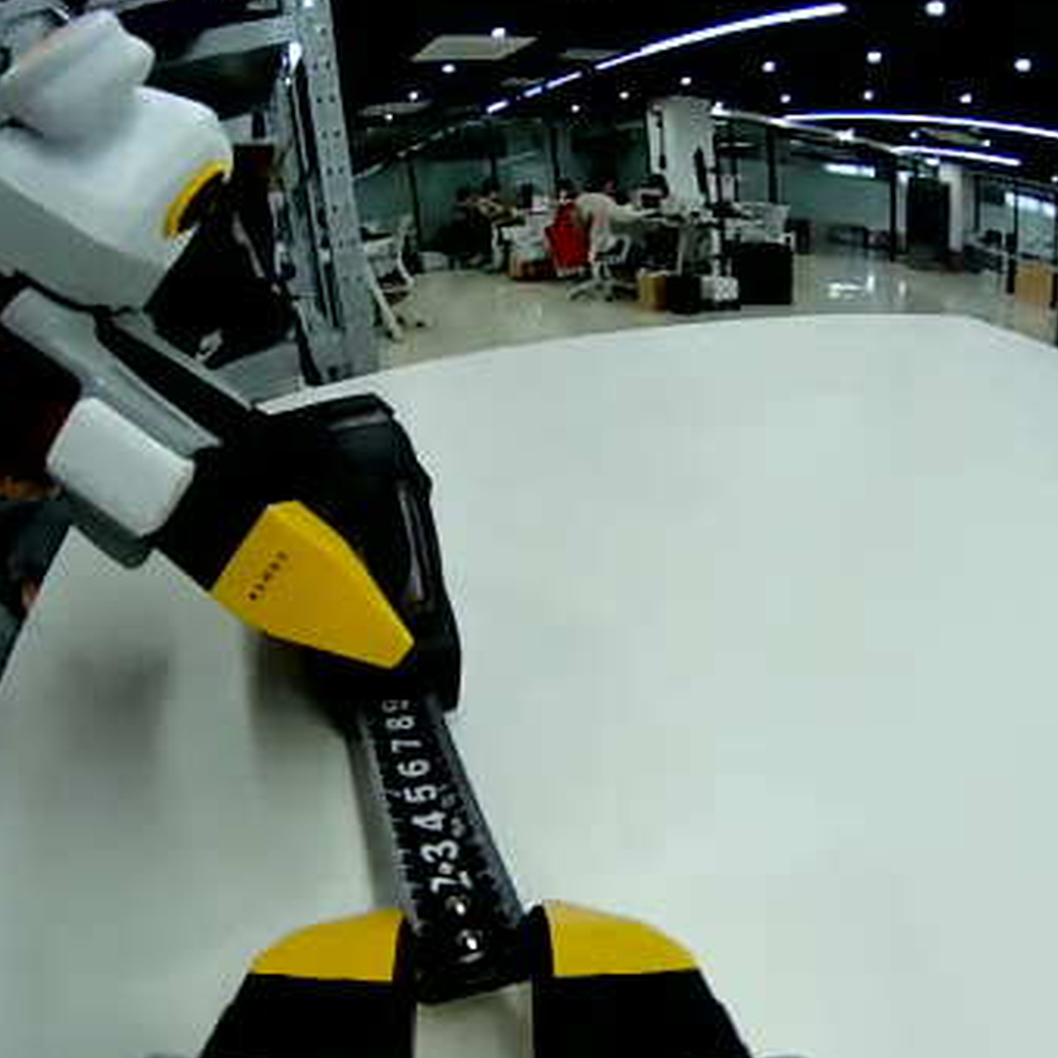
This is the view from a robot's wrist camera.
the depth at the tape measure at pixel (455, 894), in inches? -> It's about 4.9 in away.
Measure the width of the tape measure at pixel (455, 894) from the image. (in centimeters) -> Roughly 2.3 cm.
